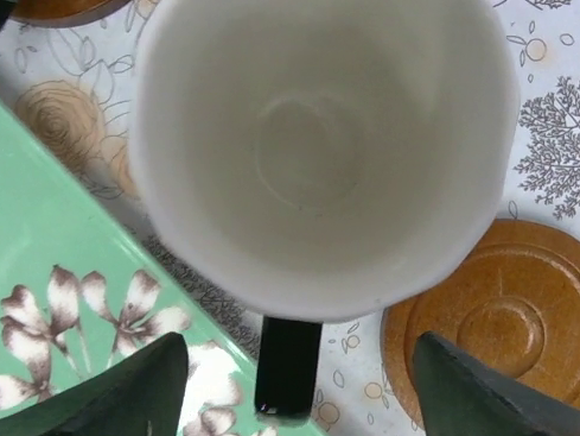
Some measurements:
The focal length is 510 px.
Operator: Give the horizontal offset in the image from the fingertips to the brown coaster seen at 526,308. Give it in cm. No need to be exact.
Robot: Around 10cm to the right.
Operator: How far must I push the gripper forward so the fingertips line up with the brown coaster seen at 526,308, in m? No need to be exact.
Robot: 0.06m ahead.
